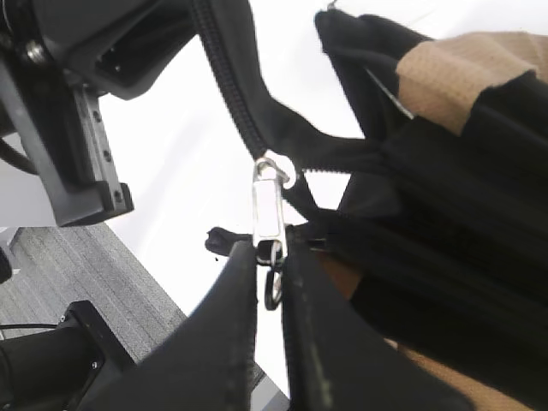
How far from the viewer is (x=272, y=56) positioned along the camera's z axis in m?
0.373

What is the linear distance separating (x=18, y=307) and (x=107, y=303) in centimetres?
64.3

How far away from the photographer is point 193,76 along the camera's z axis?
42.3 centimetres

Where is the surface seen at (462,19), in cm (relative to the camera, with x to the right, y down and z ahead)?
(12.7, -11.6, 28.8)

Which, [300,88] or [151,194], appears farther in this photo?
[151,194]

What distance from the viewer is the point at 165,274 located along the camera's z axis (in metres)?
0.436

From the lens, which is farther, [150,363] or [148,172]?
[148,172]

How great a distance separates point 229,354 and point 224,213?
1.088 ft

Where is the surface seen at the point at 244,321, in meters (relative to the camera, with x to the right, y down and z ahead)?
(-0.006, 0.025, 0.080)

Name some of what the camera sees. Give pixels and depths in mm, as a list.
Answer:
- zipper (267, 201): 116 mm

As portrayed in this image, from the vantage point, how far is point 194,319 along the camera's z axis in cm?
8.1

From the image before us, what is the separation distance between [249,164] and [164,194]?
0.113 metres

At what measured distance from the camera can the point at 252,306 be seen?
0.292 ft

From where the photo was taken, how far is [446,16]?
0.965 feet

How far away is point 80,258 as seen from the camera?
5.490 ft

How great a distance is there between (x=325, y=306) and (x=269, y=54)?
32.4cm

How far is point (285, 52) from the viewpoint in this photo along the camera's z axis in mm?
366

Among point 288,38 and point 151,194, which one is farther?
point 151,194
